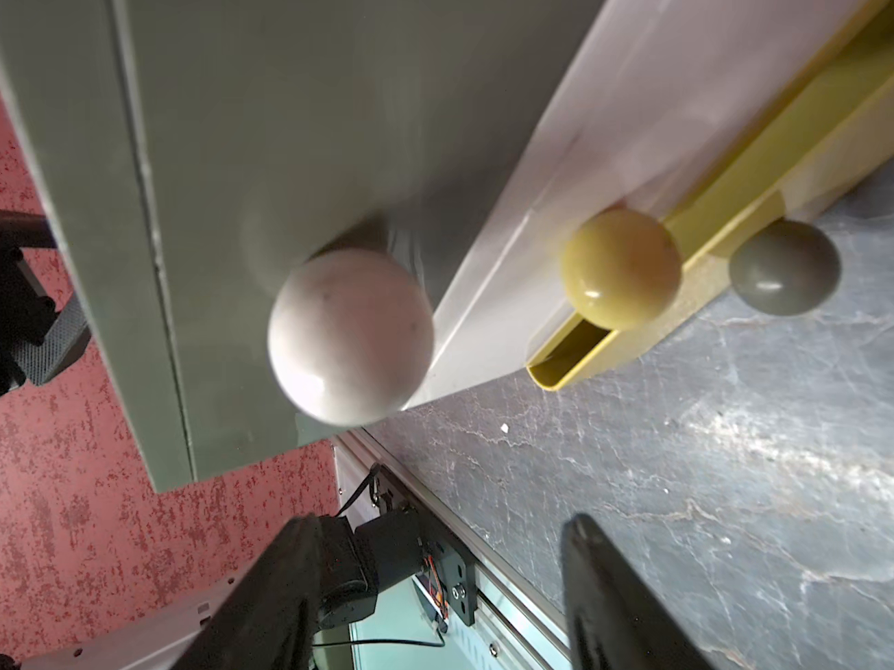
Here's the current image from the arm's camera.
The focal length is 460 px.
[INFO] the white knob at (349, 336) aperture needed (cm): 2.7
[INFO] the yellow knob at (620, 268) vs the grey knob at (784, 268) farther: grey knob
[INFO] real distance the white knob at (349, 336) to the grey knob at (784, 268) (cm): 13.8
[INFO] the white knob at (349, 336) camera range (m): 0.071
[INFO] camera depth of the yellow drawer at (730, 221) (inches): 5.1
